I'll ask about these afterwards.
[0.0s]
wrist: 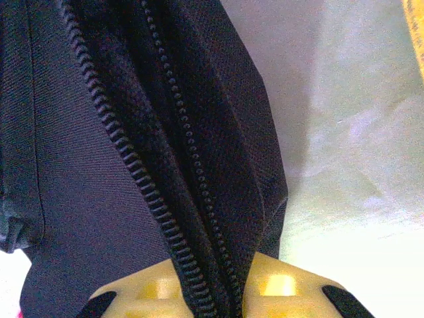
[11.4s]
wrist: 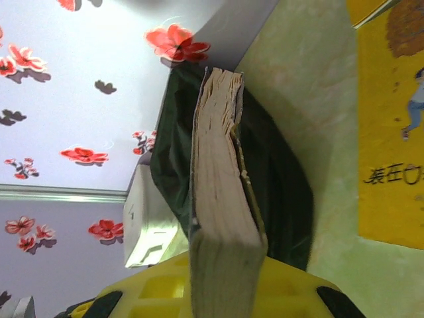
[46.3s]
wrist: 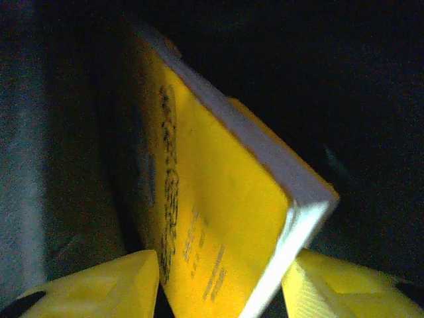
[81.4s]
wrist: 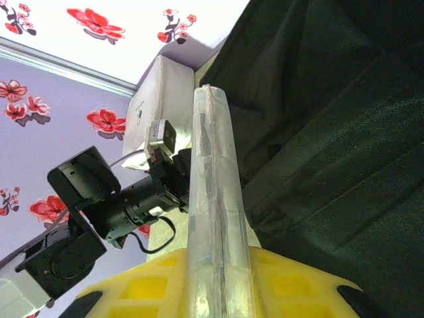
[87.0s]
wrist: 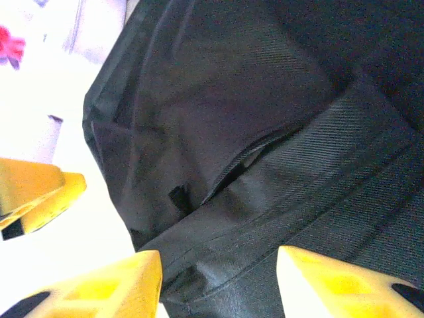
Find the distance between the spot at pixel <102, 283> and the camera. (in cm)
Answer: 7.1 centimetres.
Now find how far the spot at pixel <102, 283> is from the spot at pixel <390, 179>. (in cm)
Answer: 13.1 centimetres.
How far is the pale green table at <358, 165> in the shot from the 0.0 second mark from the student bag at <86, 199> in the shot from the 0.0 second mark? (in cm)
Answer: 15.0 centimetres.
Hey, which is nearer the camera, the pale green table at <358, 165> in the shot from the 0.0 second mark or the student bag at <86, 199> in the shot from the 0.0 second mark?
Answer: The pale green table.
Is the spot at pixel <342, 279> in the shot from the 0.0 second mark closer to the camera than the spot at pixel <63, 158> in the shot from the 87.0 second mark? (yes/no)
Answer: Yes.
